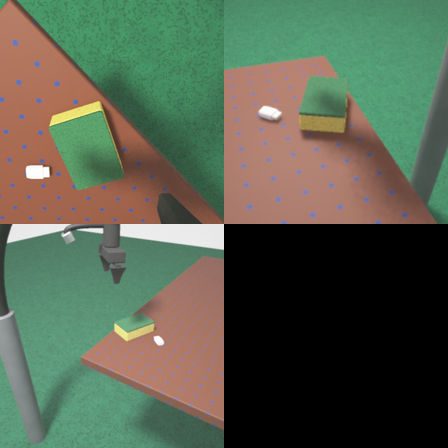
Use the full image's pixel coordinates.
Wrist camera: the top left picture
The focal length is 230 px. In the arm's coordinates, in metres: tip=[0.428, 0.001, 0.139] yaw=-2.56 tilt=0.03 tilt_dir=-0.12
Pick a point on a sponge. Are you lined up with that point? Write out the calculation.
Sponge: at (87, 146)
Spot straight below the gripper: (76, 87)
Gap right in the image ≈ 0.013 m
Gap up in the image ≈ -0.069 m
Image right, in the arm's axes = (cos(yaw), sin(yaw)) = (cos(-2.56), sin(-2.56)) = (-0.836, -0.549)
Image up, in the arm's axes = (-sin(yaw), cos(yaw)) = (0.549, -0.836)
Move = gap right · image right + gap up · image up = 0.013 · (-0.836, -0.549) + (-0.069) · (0.549, -0.836) = (-0.049, 0.051) m
New position = tip + move = (0.428, 0.001) + (-0.049, 0.051) = (0.379, 0.052) m
Distance to move = √((-0.049)² + 0.051²) = 0.071 m
Lined up (within 0.02 m)? 0.071 ≥ 0.02, so no
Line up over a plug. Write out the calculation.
Plug: at (37, 171)
Spot straight below the gripper: (76, 87)
Gap right in the image ≈ -0.063 m
Gap up in the image ≈ -0.131 m
Image right, in the arm's axes = (cos(yaw), sin(yaw)) = (cos(-2.56), sin(-2.56)) = (-0.836, -0.549)
Image up, in the arm's axes = (-sin(yaw), cos(yaw)) = (0.549, -0.836)
Move = gap right · image right + gap up · image up = -0.063 · (-0.836, -0.549) + (-0.131) · (0.549, -0.836) = (-0.019, 0.144) m
New position = tip + move = (0.428, 0.001) + (-0.019, 0.144) = (0.409, 0.145) m
Distance to move = √((-0.019)² + 0.144²) = 0.145 m
Lined up before moving (within 0.02 m)? 0.145 ≥ 0.02, so no
